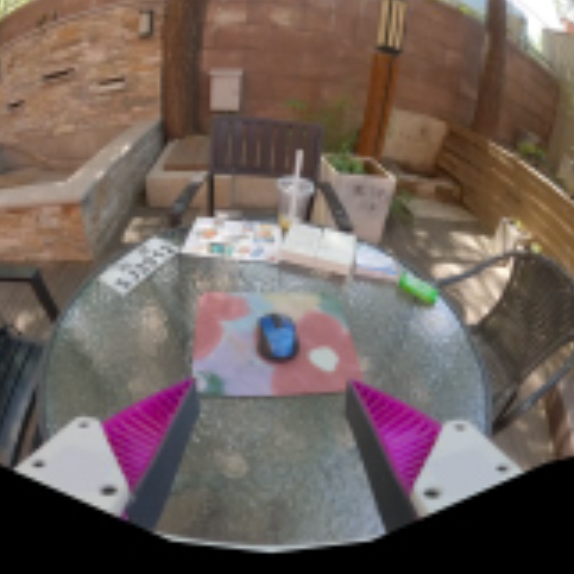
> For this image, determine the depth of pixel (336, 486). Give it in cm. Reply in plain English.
The depth of pixel (336, 486) is 32.8cm.
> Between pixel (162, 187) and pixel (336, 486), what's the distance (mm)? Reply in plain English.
The distance from pixel (162, 187) to pixel (336, 486) is 2227mm.
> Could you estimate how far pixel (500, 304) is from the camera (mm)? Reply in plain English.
Looking through the camera, pixel (500, 304) is about 983mm away.
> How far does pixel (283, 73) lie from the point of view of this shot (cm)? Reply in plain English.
Seen from the camera, pixel (283, 73) lies at a depth of 272.5cm.
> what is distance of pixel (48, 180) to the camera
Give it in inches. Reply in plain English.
From the viewpoint of this photo, pixel (48, 180) is 91.5in away.
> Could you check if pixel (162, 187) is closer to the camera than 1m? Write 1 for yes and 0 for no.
0
